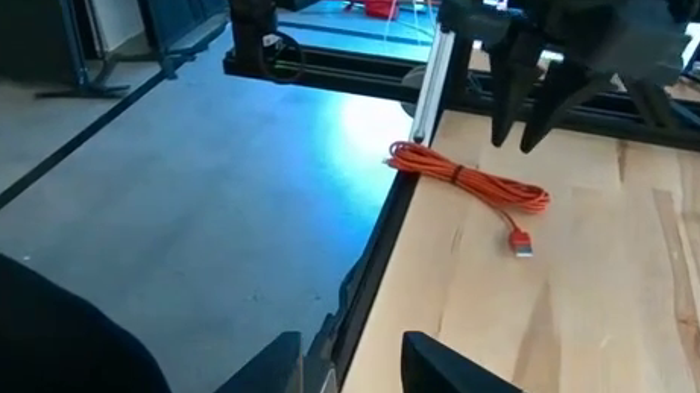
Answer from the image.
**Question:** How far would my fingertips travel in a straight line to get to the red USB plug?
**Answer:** 340 mm

